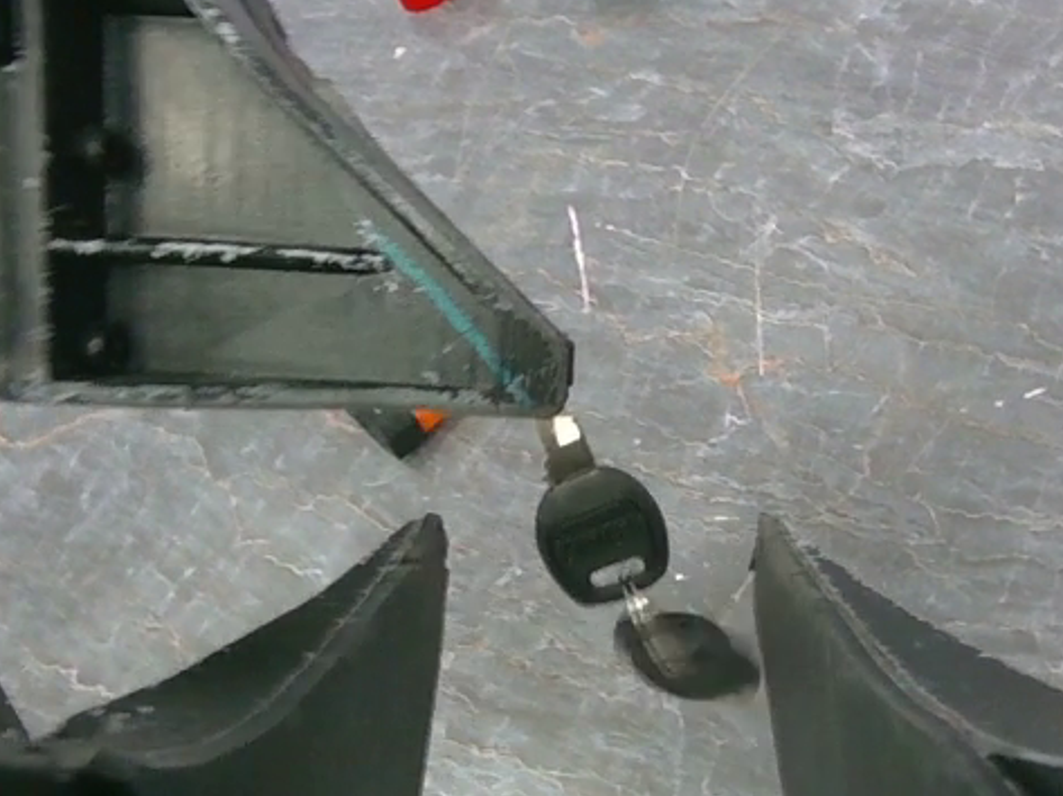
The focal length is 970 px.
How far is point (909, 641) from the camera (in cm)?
9.4
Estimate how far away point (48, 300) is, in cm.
14.1
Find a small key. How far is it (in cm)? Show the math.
Position in the image: (596, 518)
Endpoints: (552, 419), (625, 589)
Size in the image = √((625 − 552)² + (589 − 419)²) = 185 px
Physical size ≈ 3.2 cm
Distance from the camera = focal length × physical size ÷ size in the image = 970 × 3.2 ÷ 185 = 16.8 cm
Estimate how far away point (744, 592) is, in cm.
34.6
